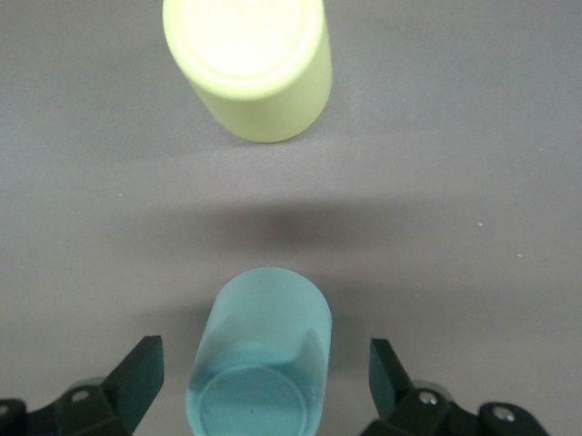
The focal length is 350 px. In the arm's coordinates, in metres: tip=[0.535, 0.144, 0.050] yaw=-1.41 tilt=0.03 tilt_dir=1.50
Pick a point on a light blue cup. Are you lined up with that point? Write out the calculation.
Light blue cup: pixel (259, 376)
Going straight down, the gripper lands at: (270, 347)
Gap right in the picture ≈ -0.001 m
Gap up in the picture ≈ 0.004 m
Picture right, in the arm's axes = (cos(yaw), sin(yaw)) = (cos(-1.41), sin(-1.41)) = (0.160, -0.987)
Picture up, in the arm's axes = (-sin(yaw), cos(yaw)) = (0.987, 0.160)
Move = gap right · picture right + gap up · picture up = -0.001 · (0.160, -0.987) + 0.004 · (0.987, 0.160) = (0.004, 0.002) m
New position = tip + move = (0.535, 0.144) + (0.004, 0.002) = (0.539, 0.146) m
Length of the move = √(0.004² + 0.002²) = 0.004 m
Lined up (within 0.02 m)? 0.004 < 0.02, so yes
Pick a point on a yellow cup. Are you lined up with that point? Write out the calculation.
Yellow cup: pixel (253, 58)
Going straight down, the gripper lands at: (270, 347)
Gap right in the picture ≈ 0.000 m
Gap up in the picture ≈ 0.119 m
Picture right, in the arm's axes = (cos(yaw), sin(yaw)) = (cos(-1.41), sin(-1.41)) = (0.160, -0.987)
Picture up, in the arm's axes = (-sin(yaw), cos(yaw)) = (0.987, 0.160)
Move = gap right · picture right + gap up · picture up = 0.000 · (0.160, -0.987) + 0.119 · (0.987, 0.160) = (0.117, 0.019) m
New position = tip + move = (0.535, 0.144) + (0.117, 0.019) = (0.652, 0.163) m
Length of the move = √(0.117² + 0.019²) = 0.119 m
Lined up (within 0.02 m)? 0.119 ≥ 0.02, so no
